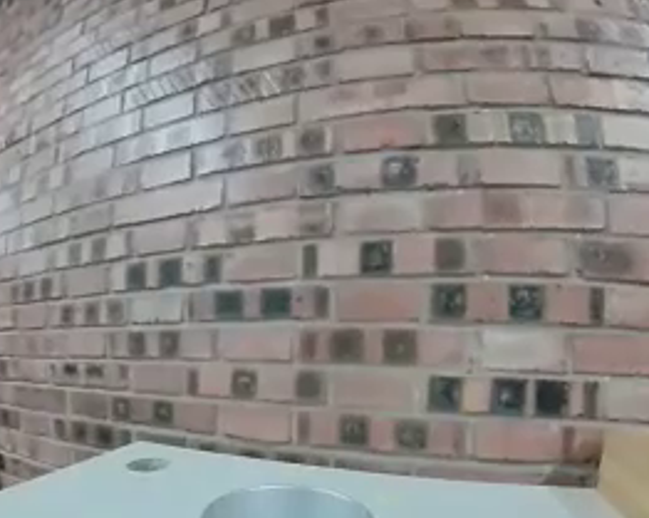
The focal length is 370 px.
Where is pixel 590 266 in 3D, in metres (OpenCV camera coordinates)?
(0.327, -0.008, 0.432)

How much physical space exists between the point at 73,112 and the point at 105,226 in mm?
307

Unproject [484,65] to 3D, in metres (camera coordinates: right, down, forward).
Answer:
(0.221, -0.276, 0.519)

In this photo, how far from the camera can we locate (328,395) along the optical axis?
47.3 cm

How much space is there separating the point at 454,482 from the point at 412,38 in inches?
24.00

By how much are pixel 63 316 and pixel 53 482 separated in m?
0.393

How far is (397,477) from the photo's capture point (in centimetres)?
40.9

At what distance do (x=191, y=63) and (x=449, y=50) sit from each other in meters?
0.419

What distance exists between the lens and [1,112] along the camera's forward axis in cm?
81.5

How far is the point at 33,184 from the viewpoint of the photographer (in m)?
0.710

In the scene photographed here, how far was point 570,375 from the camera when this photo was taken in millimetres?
409

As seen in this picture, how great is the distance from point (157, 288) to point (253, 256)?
6.94 inches

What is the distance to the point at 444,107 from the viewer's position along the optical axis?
0.522 meters

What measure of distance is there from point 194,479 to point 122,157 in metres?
0.569

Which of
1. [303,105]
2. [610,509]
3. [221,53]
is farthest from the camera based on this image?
[221,53]

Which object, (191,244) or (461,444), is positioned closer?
(461,444)

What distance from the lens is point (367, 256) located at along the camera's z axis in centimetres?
50.1

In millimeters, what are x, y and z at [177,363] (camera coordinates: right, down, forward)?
(-229, 154, 537)

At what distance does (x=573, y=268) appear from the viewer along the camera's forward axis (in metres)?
0.437

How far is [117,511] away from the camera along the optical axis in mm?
266

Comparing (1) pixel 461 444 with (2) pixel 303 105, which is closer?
(1) pixel 461 444

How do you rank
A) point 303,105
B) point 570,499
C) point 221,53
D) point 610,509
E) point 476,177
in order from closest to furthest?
point 610,509, point 570,499, point 476,177, point 303,105, point 221,53

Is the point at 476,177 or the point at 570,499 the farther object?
the point at 476,177
